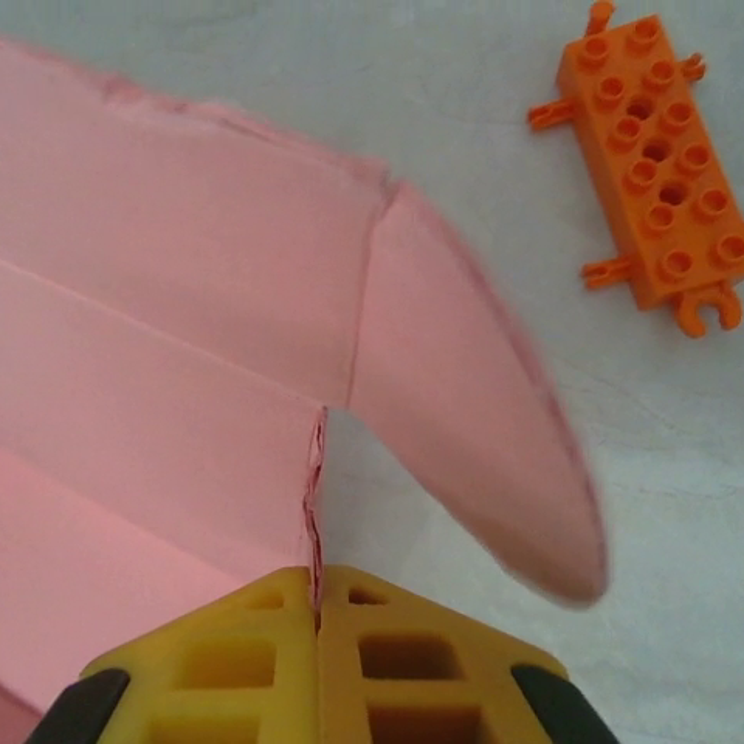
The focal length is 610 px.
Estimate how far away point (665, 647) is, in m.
0.192
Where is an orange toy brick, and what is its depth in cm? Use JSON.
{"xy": [688, 247], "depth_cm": 19.3}
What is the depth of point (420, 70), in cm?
24.3
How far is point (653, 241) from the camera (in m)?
0.195
